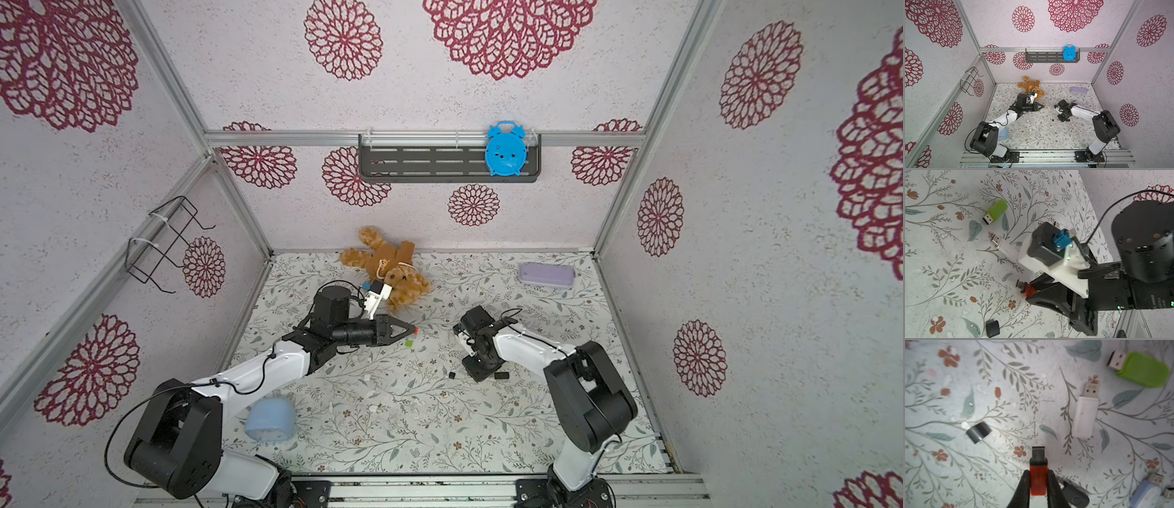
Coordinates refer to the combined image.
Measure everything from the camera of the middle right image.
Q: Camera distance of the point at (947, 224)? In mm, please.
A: 277 mm
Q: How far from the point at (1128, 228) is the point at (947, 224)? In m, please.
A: 0.216 m
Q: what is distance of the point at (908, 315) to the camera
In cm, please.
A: 22.5 cm
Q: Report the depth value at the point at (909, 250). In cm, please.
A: 23.9 cm
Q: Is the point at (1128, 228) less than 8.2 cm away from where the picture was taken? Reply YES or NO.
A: NO
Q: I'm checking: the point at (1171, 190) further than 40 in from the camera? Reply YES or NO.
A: NO
